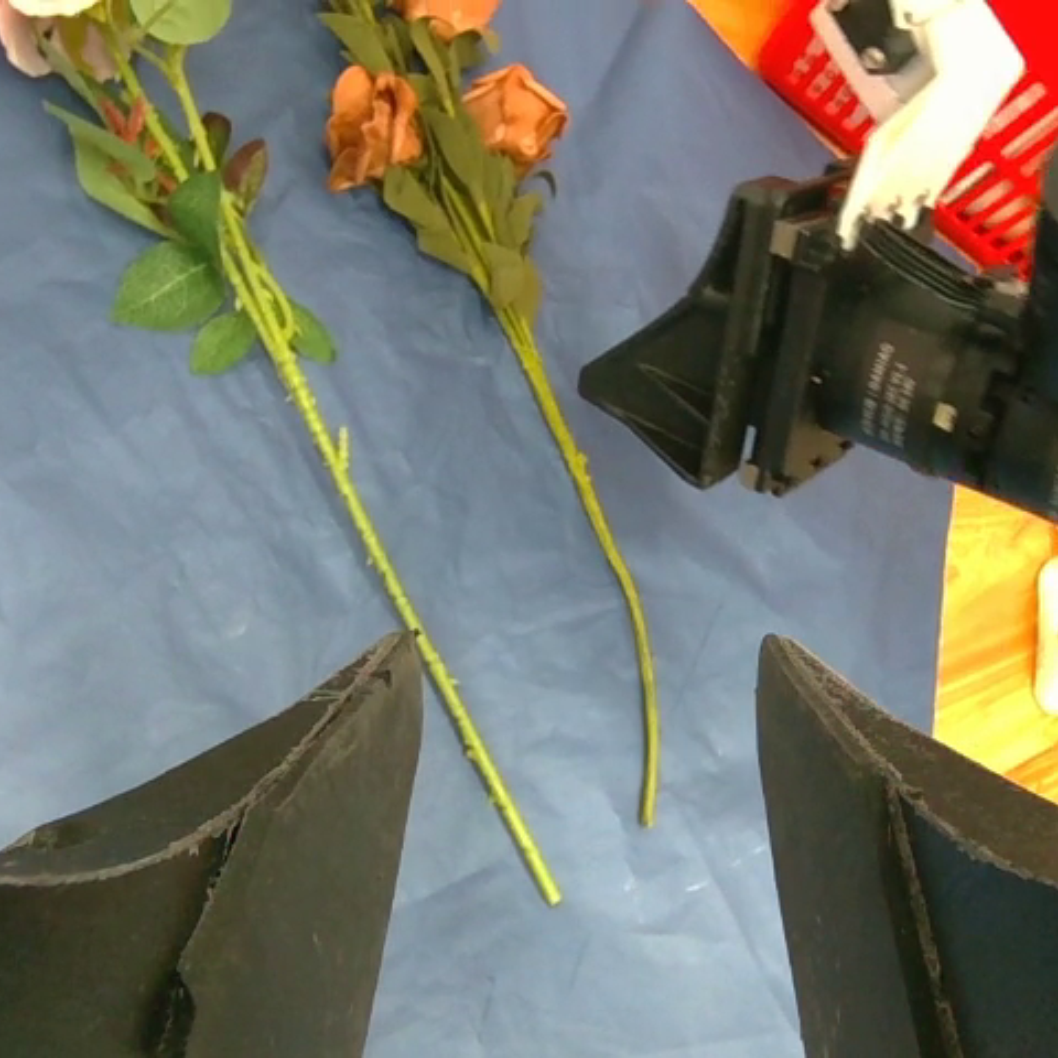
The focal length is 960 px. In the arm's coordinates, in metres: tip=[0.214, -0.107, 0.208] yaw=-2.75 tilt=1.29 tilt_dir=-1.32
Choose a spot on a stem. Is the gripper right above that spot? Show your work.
Stem: at (516, 325)
Going straight down, the gripper lands at: (318, 782)
Gap right in the picture ~ 0.061 m
Gap up in the picture ~ 0.191 m
Picture right, in the arm's axes = (cos(yaw), sin(yaw)) = (cos(-2.75), sin(-2.75)) = (-0.924, -0.382)
Picture up, in the arm's axes = (-sin(yaw), cos(yaw)) = (0.382, -0.924)
Move = gap right * picture right + gap up * picture up = 0.061 * (-0.924, -0.382) + 0.191 * (0.382, -0.924) = (0.017, -0.200) m
Goal = tip + move = (0.214, -0.107) + (0.017, -0.200) = (0.231, -0.307) m
Distance to move = sqrt(0.017**2 + (-0.200)**2) = 0.201 m
Lined up (within 0.02 m)? 0.201 >= 0.02, so no
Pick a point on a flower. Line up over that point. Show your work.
Flower: at (373, 131)
Going straight down, the gripper lands at: (318, 782)
Gap right in the picture ~ -0.013 m (measured in the arm's xy plane; from this camera angle, the point appears right of the landing spot)
Gap up in the picture ~ 0.242 m
Picture right, in the arm's axes = (cos(yaw), sin(yaw)) = (cos(-2.75), sin(-2.75)) = (-0.924, -0.382)
Picture up, in the arm's axes = (-sin(yaw), cos(yaw)) = (0.382, -0.924)
Move = gap right * picture right + gap up * picture up = -0.013 * (-0.924, -0.382) + 0.242 * (0.382, -0.924) = (0.104, -0.219) m
Goal = tip + move = (0.214, -0.107) + (0.104, -0.219) = (0.318, -0.326) m
Distance to move = sqrt(0.104**2 + (-0.219)**2) = 0.242 m
Lined up before the move (within 0.02 m)? 0.242 >= 0.02, so no
